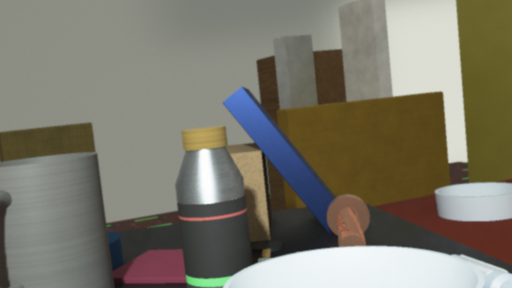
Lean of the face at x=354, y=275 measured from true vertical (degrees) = 48
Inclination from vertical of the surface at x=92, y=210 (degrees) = 0
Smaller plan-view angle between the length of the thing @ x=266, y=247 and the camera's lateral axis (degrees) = 87
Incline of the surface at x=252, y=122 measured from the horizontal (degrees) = 90
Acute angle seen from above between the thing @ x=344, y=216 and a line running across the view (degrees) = 83
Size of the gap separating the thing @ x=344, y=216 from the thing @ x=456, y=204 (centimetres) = 9
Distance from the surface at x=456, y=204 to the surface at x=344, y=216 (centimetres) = 13
